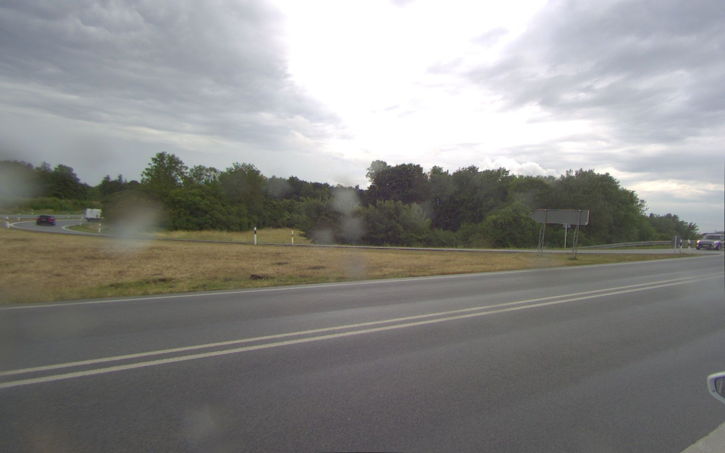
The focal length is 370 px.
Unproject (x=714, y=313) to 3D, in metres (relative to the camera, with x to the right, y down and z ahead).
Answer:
(6.38, 1.48, 6.79)

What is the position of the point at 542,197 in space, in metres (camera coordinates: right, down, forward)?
(23.47, -4.06, 49.17)

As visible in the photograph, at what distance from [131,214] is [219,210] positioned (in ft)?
40.7

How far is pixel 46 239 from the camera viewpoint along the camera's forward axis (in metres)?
20.2

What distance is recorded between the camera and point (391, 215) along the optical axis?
151 feet

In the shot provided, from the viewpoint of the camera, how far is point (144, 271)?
1074cm

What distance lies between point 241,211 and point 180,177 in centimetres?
1591

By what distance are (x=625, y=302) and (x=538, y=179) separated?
4731cm

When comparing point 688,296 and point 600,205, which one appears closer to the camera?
point 688,296

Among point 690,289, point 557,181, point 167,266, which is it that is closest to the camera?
point 690,289

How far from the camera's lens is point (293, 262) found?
1422 centimetres

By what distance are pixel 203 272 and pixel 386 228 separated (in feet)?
117

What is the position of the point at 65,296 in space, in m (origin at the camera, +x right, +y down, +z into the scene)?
(-5.88, 1.26, 7.29)

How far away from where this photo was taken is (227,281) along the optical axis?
9.79m

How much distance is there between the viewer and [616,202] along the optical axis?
55.7 metres

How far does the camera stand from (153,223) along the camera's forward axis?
53450 millimetres

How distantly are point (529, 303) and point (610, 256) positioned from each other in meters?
15.9

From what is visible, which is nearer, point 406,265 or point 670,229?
point 406,265

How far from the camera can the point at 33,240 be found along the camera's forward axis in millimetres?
19101

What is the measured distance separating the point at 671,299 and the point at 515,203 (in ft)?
142

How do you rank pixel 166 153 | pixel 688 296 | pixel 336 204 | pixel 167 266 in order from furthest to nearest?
pixel 166 153 > pixel 336 204 > pixel 167 266 > pixel 688 296

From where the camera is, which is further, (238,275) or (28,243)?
(28,243)

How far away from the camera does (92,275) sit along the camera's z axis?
391 inches
